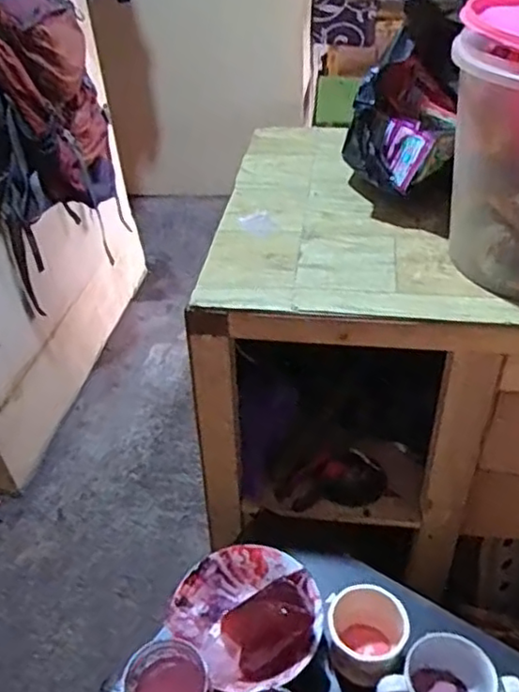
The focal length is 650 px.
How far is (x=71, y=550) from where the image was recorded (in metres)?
1.73

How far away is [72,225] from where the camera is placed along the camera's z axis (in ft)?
6.20

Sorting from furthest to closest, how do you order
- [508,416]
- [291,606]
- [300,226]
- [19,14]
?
[19,14] > [300,226] > [508,416] > [291,606]

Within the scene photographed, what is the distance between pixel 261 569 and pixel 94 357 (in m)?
1.70

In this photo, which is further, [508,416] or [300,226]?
[300,226]

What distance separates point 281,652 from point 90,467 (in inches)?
54.81

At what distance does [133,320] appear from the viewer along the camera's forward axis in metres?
2.48

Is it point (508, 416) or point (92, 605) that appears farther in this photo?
point (92, 605)

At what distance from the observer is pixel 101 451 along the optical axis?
2.00 m

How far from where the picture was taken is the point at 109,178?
1.87 m

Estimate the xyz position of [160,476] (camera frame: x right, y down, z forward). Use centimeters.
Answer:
(-29.6, 38.6, 193.6)

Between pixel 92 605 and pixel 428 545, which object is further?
pixel 92 605

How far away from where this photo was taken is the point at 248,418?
883 mm

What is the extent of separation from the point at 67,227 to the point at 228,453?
1.25 m

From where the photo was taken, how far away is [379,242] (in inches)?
31.05

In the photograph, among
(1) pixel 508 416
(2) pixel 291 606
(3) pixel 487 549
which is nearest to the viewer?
(2) pixel 291 606

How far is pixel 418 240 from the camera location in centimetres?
78.7

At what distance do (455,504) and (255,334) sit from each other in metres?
0.35

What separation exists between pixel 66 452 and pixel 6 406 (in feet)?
0.83

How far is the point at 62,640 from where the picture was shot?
1578mm

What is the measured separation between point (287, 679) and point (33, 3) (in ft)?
5.08

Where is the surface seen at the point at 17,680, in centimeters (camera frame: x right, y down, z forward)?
(-56.1, 77.2, 151.8)

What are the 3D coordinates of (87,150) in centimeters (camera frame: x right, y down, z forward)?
(-46.4, -52.8, 172.9)
